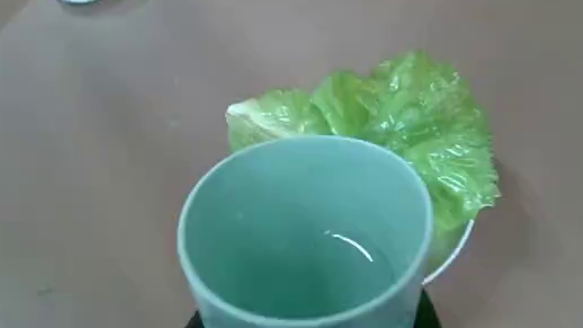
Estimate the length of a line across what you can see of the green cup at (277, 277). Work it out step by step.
Actual size: about 5.6 cm
Endpoints: (186, 277), (422, 277)
Apparent size = 422 - 186 = 236 px
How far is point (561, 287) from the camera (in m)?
0.239
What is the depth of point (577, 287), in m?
0.236
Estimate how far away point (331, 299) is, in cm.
16.6
